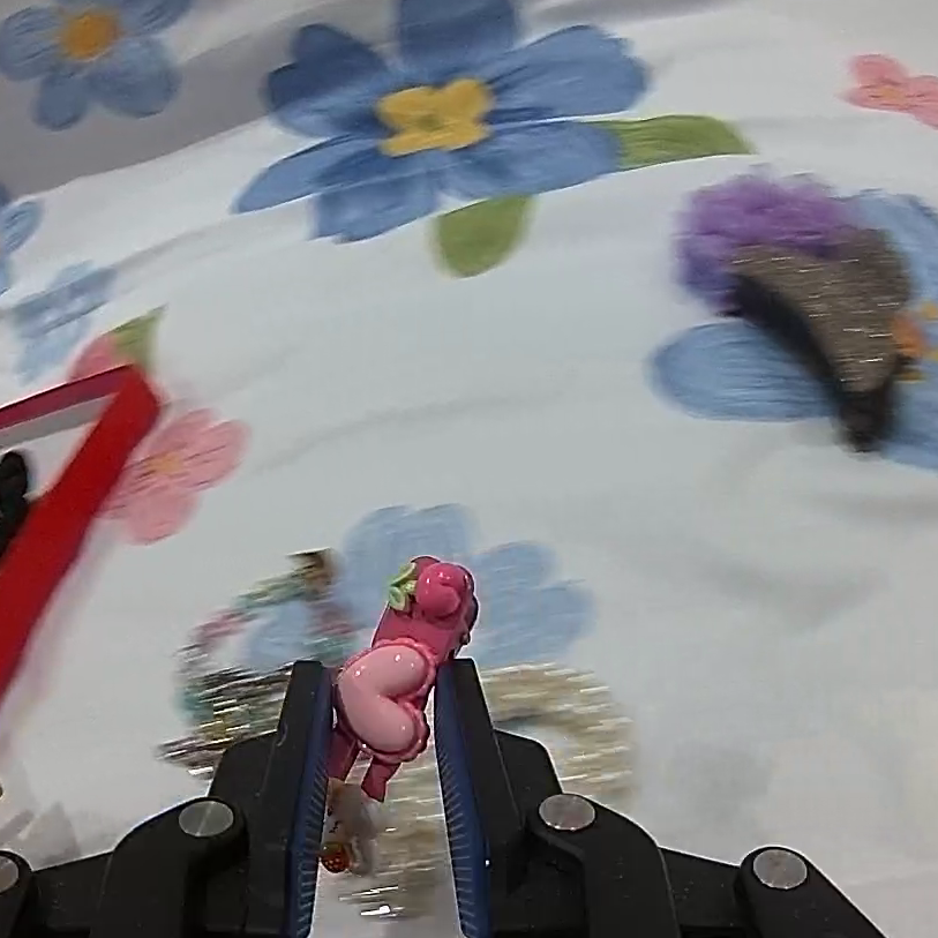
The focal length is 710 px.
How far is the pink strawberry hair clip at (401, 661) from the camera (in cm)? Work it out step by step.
True span ≈ 3.7 cm
Edge pixels: (367, 750), (441, 561)
Span in the image = √((441 - 367)² + (750 - 561)²) = 203 px
Distance = focal length × true span / span in the image = 710 × 3.7 / 203 = 12.9 cm
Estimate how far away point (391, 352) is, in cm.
30.1
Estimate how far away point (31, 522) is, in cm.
28.7
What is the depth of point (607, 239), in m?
0.300
